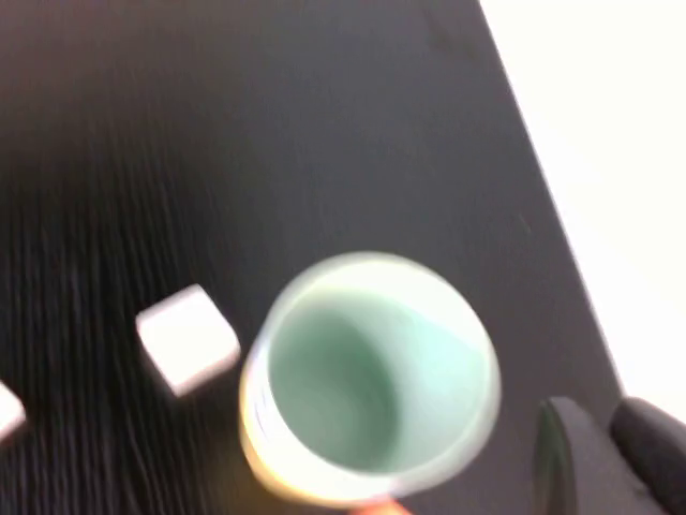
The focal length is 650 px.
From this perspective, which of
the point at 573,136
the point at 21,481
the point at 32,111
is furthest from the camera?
the point at 573,136

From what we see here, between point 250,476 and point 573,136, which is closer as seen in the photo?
point 250,476

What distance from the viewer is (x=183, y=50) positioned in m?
0.419

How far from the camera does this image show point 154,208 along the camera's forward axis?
1.213 ft

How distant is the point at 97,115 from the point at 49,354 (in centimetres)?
14.3

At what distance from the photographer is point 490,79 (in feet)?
1.600

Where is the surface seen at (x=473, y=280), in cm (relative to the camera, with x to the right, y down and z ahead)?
(8.9, 1.0, 41.5)

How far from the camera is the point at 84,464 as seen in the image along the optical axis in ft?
1.032

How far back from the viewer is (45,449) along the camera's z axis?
31.2 cm

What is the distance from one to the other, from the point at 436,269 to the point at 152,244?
0.174 m

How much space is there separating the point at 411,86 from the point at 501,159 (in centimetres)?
8.2

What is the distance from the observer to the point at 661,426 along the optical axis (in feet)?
0.330

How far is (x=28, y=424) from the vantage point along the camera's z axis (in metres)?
0.313

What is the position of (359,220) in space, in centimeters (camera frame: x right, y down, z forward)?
(1.6, -2.8, 40.7)

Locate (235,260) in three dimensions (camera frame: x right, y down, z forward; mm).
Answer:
(-57, -3, 373)

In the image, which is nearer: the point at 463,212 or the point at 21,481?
the point at 21,481

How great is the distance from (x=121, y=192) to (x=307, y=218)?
0.108 meters

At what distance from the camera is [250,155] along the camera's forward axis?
402mm

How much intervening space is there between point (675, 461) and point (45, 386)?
300 millimetres

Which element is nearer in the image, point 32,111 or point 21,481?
point 21,481

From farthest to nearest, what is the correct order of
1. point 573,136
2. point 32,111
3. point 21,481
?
point 573,136 → point 32,111 → point 21,481

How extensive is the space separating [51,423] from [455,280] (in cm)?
24.3

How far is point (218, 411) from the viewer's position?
342 mm
